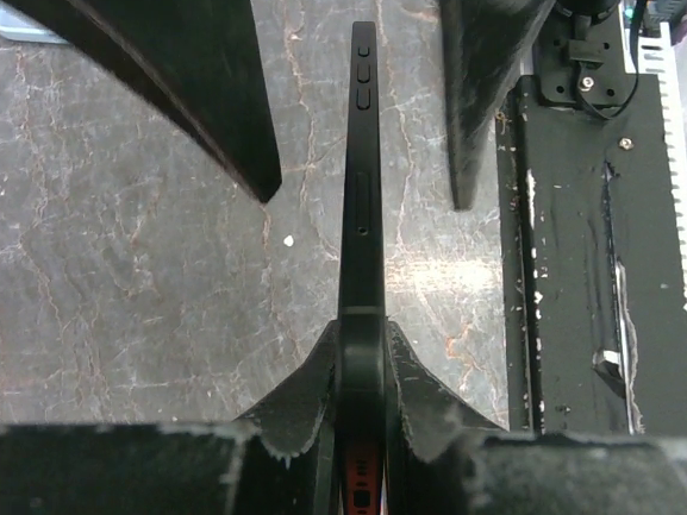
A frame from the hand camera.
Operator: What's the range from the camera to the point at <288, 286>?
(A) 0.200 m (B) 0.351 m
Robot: B
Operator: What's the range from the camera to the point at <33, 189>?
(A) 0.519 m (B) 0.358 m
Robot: B
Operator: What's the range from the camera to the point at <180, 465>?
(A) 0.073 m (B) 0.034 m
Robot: B
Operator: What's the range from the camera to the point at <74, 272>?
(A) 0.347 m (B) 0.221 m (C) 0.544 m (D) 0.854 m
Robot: A
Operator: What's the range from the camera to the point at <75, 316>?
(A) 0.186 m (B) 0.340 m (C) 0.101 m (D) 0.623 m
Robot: B
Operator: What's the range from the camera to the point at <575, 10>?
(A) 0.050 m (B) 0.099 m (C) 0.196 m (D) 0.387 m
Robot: D
